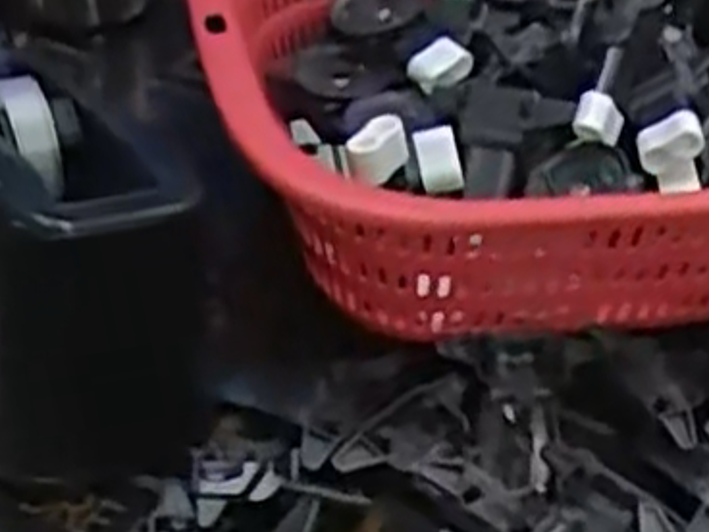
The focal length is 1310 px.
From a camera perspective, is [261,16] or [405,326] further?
[261,16]

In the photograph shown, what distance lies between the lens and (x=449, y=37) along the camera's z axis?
556mm

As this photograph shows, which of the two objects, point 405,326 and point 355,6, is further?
point 355,6

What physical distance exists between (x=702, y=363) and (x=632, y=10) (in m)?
0.143

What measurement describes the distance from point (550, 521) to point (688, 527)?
0.044m

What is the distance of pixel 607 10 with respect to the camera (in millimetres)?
509

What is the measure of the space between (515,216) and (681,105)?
13.4 cm

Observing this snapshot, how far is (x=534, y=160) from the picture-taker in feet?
1.678

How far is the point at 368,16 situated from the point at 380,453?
21.7 centimetres

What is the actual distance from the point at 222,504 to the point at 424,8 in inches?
10.03

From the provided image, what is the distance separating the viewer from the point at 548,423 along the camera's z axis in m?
0.456

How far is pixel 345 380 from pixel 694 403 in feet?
0.410

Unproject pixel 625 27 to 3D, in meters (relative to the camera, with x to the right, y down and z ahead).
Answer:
(0.107, -0.094, 0.511)

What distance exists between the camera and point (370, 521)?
42.8 cm

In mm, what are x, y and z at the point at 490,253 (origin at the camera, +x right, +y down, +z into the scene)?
(45, -4, 428)

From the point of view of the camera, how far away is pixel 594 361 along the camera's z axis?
46.6 centimetres

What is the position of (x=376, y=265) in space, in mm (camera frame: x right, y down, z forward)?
(8, 0, 447)

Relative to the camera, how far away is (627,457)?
450 mm

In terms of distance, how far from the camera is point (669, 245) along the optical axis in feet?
1.445

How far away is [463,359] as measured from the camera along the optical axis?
46.3 centimetres
